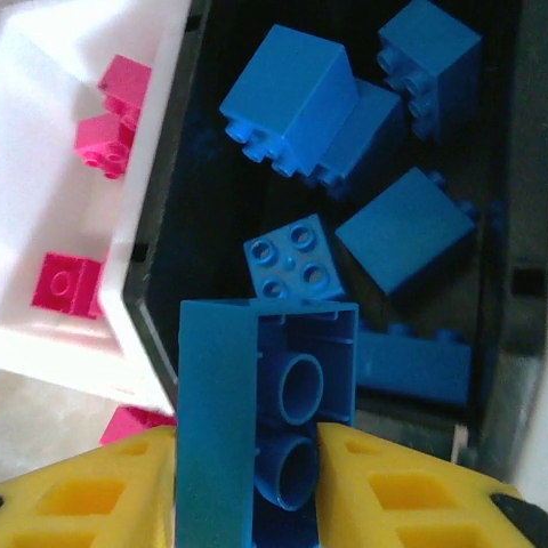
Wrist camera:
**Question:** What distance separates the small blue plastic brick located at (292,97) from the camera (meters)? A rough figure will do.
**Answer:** 0.16 meters

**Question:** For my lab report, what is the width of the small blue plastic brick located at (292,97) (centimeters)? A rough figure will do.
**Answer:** 4 centimeters

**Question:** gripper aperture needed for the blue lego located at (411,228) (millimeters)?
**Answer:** 39 millimeters

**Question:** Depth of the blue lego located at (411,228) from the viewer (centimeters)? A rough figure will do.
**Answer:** 16 centimeters

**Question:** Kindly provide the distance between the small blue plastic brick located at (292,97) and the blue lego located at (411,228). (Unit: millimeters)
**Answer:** 62 millimeters

